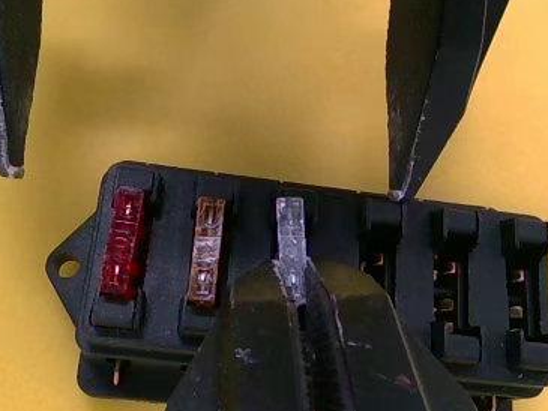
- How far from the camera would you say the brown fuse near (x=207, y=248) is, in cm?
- about 11.3 cm
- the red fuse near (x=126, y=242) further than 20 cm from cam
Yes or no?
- no
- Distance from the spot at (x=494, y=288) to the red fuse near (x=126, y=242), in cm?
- about 7.6 cm
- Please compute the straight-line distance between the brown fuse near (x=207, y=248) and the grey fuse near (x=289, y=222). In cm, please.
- about 1.6 cm
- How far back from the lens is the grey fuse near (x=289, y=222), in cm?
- about 11.1 cm
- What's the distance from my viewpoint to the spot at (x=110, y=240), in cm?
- about 11.0 cm
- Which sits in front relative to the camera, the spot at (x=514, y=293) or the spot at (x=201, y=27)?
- the spot at (x=514, y=293)
